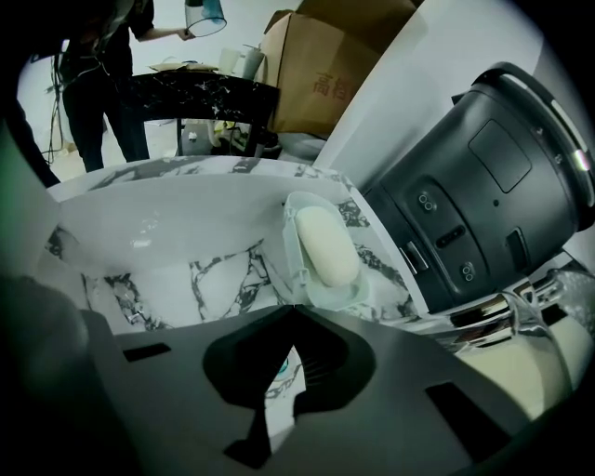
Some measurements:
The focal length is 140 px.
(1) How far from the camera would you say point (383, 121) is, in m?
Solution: 0.374m
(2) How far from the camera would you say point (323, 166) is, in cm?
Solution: 53.6cm
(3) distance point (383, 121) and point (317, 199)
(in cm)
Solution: 50.9cm
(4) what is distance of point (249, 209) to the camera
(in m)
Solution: 0.156m
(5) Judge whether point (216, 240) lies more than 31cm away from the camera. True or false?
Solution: False
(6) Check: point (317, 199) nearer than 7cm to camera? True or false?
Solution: False
